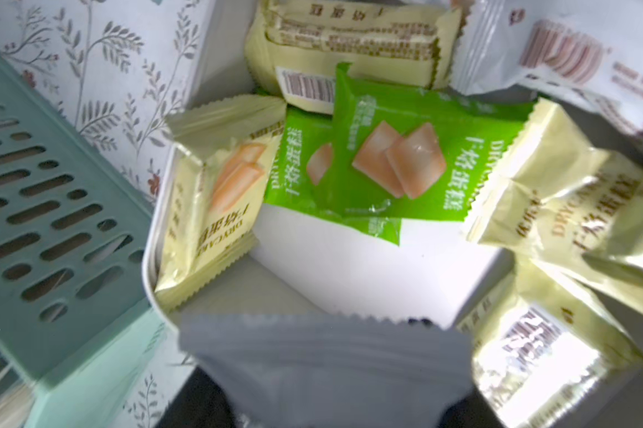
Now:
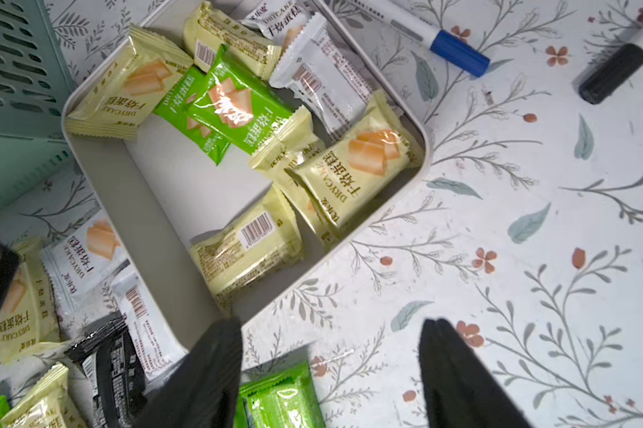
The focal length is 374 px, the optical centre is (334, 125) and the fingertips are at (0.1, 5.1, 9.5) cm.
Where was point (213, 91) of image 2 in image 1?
[360, 156]
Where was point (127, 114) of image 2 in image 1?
[233, 231]
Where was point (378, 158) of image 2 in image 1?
out of view
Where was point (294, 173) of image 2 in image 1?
[620, 264]
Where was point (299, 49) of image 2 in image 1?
out of view
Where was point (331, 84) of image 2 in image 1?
[623, 36]
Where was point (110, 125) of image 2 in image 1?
[217, 258]
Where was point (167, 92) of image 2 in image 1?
[270, 171]
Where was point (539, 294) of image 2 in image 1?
out of view
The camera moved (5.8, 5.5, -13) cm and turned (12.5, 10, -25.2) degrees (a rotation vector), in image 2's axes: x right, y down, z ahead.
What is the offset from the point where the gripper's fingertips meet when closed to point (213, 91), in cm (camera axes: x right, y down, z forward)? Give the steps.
Same point in image 1: (360, 156)
Lens distortion: small
Without the rotation = (360, 156) rotated by (-12.5, -10, 25.2) degrees = (261, 233)
Disparity in y = 233 − 91 = 142 px
Pixels from centre = 233 − 125 = 108 px
Depth = (focal length × move down − pixels from centre × move ahead) / disparity = (374 × 5.5 − 108 × (-13)) / 142 = (2057 − (-1404)) / 142 = 3461 / 142 = 24.4 cm
Right of the camera = (x − centre x) × depth / focal length = (213 − 334) × 24.4 / 374 = -7.9 cm
Down from the camera = (y − centre y) × depth / focal length = (91 − 125) × 24.4 / 374 = -2.2 cm
From the fingertips = (right, down, depth) − fingertips = (-7.9, -2.2, 24.4) − (0.1, 5.1, 9.5) = (-8.0, -7.3, 14.9) cm
If I closed now, would that point be between the fingertips? no
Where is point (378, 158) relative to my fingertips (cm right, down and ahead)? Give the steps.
Same point in image 1: out of view, so can't triangulate
Estimated depth ≈ 22.7 cm
Right of the camera = (x − centre x) × depth / focal length = (378 − 334) × 22.7 / 374 = 2.7 cm
Down from the camera = (y − centre y) × depth / focal length = (158 − 125) × 22.7 / 374 = 2.0 cm
From the fingertips = (right, down, depth) − fingertips = (2.7, 2.0, 22.7) − (0.1, 5.1, 9.5) = (2.6, -3.1, 13.2) cm
If I closed now, would that point be between the fingertips? no
